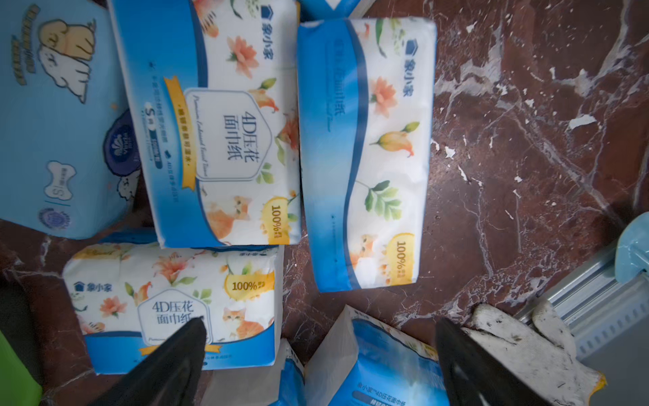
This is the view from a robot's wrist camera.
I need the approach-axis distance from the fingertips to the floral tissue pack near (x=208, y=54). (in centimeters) 6.9
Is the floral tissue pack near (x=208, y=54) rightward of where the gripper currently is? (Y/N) N
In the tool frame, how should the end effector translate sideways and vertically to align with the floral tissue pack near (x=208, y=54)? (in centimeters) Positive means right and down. (-5.7, -9.8)
